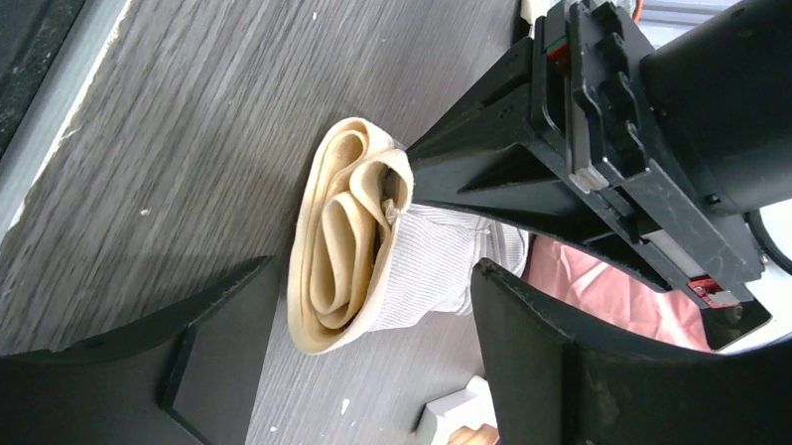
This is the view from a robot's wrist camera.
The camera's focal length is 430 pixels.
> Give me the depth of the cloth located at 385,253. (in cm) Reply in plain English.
Close to 14.6 cm.
